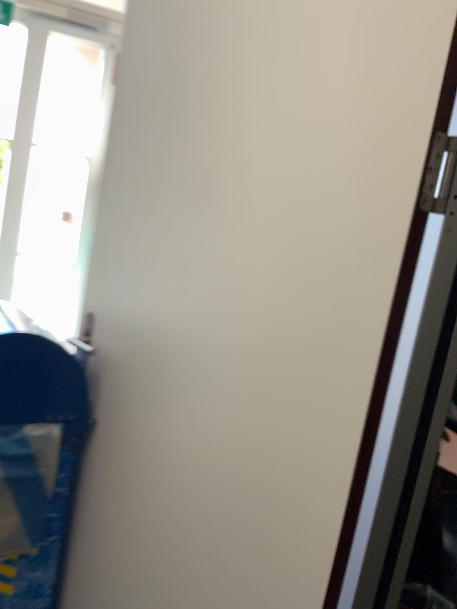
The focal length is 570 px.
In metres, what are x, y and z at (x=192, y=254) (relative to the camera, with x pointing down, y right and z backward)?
(-0.11, -0.08, -1.23)

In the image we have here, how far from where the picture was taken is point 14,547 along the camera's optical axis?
144 cm

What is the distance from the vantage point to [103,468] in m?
1.45

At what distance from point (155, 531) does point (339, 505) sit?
519mm

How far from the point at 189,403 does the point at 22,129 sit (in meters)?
3.36

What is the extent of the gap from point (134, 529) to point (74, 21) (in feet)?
12.0

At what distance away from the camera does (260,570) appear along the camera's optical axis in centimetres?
105

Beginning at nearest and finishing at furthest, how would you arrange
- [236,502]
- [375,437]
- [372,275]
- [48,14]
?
[372,275] → [375,437] → [236,502] → [48,14]

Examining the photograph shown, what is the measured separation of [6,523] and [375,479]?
0.95 m

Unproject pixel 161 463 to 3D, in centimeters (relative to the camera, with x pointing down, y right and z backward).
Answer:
(36, -15, -127)

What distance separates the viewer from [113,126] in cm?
148

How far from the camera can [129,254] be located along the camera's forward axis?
1.40 m

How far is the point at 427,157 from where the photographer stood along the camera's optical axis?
868mm

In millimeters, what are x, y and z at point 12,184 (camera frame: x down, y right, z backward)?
(-844, -1515, -3943)

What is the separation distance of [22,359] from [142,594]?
613 mm

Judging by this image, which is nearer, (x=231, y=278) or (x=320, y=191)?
(x=320, y=191)

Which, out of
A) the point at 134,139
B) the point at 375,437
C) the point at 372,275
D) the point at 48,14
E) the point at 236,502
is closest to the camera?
the point at 372,275

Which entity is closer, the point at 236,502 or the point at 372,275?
the point at 372,275

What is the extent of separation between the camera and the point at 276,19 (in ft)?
3.53

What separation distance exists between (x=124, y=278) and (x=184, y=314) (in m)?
0.25

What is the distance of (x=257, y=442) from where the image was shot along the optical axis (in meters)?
1.06

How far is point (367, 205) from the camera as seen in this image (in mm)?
915
